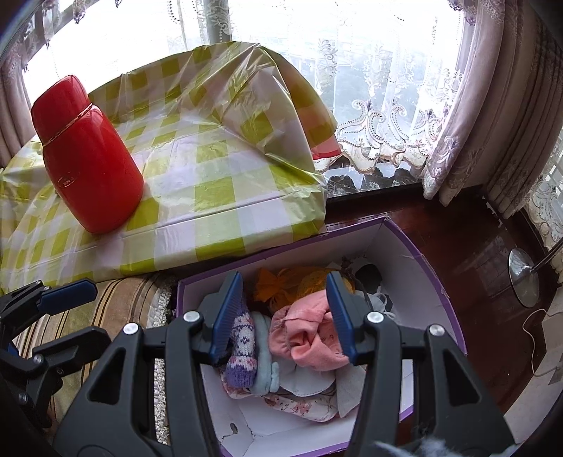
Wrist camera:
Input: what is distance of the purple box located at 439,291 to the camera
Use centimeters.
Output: 21.8 centimeters.
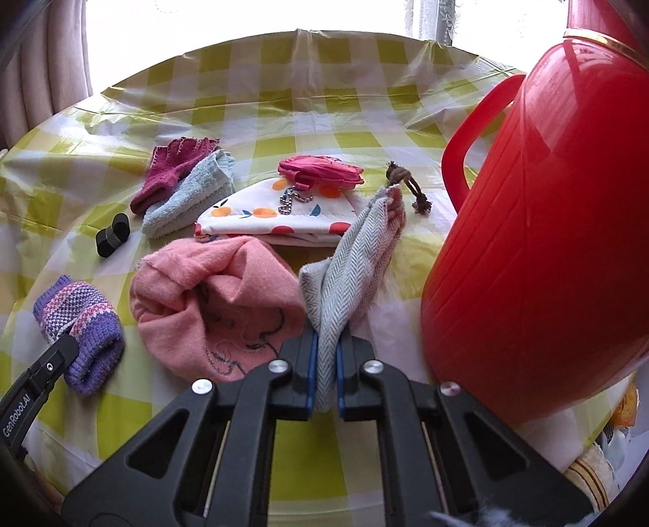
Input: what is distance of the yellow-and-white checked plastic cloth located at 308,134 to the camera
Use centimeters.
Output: 33.2 centimeters.
